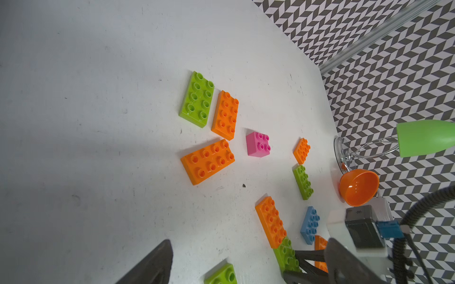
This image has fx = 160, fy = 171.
Jaw opening for the orange brick at 207,161 (cm)? Roughly is fine. Spell it out.
=> three centimetres
In this picture, how far from the camera is the orange brick at 207,161 (cm)? Roughly is fine. Spell it out.
=> nineteen centimetres
